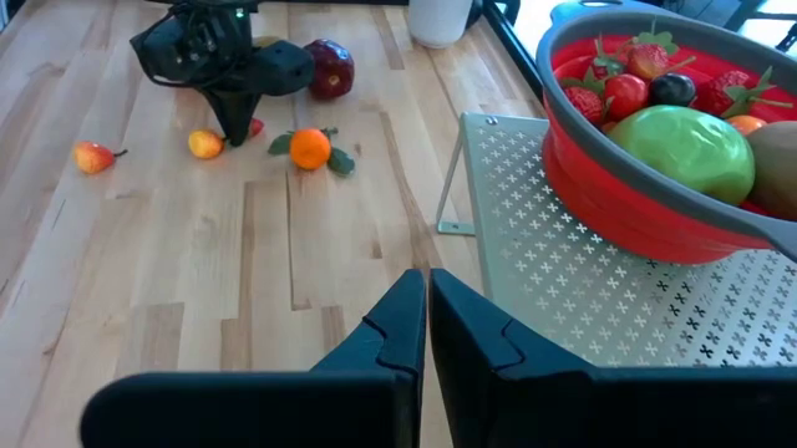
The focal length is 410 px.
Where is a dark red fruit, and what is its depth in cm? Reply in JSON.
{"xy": [330, 67], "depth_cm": 48.8}
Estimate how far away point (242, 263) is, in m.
0.368
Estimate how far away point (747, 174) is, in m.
0.209
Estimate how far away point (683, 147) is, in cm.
20.7
